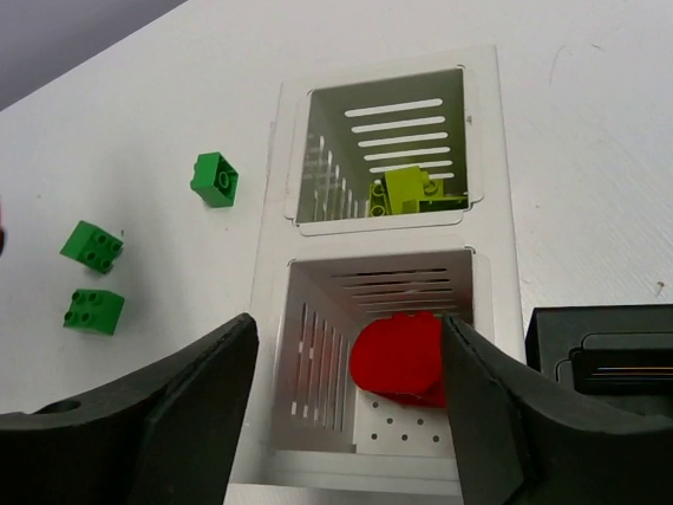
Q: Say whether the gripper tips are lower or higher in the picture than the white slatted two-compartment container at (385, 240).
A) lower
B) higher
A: A)
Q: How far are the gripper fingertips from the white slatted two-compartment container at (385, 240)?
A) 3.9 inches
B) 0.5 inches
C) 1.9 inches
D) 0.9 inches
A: C)
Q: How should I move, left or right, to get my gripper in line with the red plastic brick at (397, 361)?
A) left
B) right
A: B)
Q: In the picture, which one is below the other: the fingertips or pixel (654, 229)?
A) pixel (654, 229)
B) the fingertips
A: B)
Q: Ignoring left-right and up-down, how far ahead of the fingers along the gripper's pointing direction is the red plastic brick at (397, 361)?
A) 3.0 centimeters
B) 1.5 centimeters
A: A)
